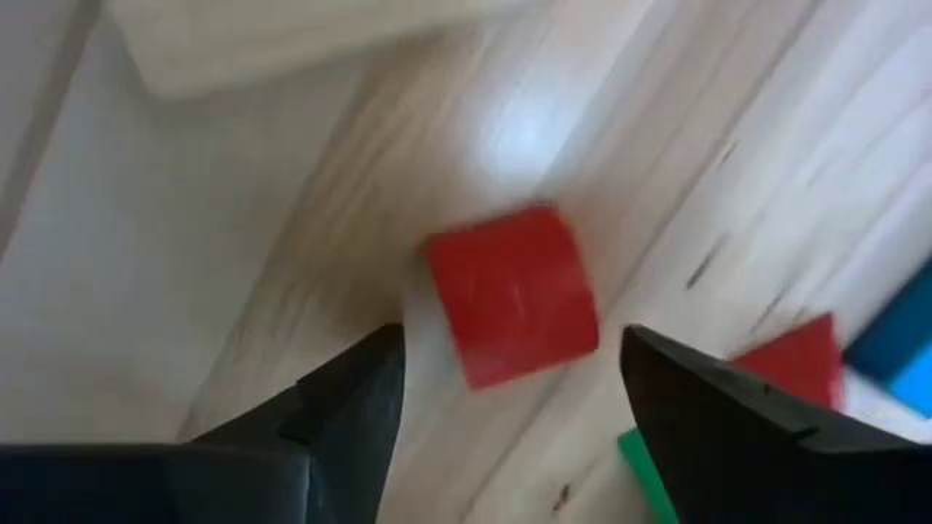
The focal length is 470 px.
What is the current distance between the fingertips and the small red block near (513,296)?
1.6 centimetres from the fingertips.
